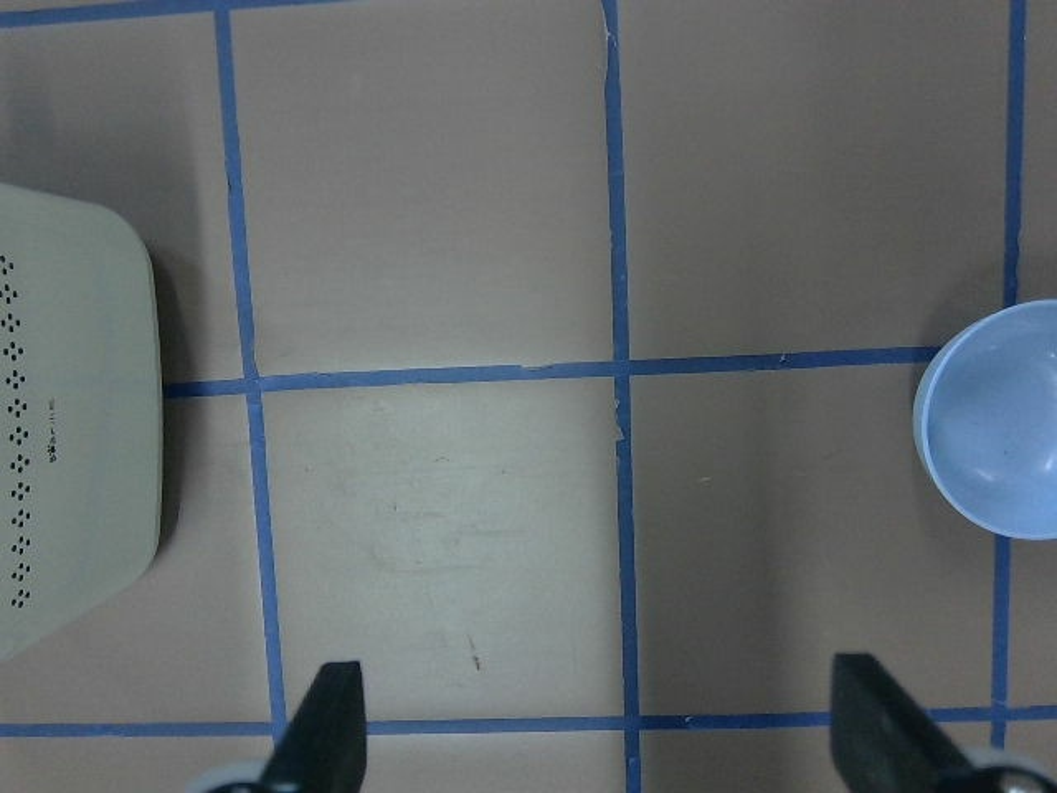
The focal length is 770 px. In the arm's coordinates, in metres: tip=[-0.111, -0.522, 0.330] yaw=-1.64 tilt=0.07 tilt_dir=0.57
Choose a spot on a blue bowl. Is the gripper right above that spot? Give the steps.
Blue bowl: at (985, 405)
Where the gripper would land: (577, 457)
Offset right in the image ≈ 0.251 m
Offset up in the image ≈ 0.029 m
Image right, in the arm's axes = (cos(yaw), sin(yaw)) = (cos(-1.64), sin(-1.64)) = (-0.069, -0.998)
Image up, in the arm's axes = (-sin(yaw), cos(yaw)) = (0.998, -0.069)
Move = offset right × image right + offset up × image up = 0.251 × (-0.069, -0.998) + 0.029 × (0.998, -0.069) = (0.012, -0.252) m
Target = tip + move = (-0.111, -0.522) + (0.012, -0.252) = (-0.099, -0.774) m
Length of the move = √(0.012² + (-0.252)²) = 0.252 m
Lined up (within 0.02 m)? 0.252 ≥ 0.02, so no
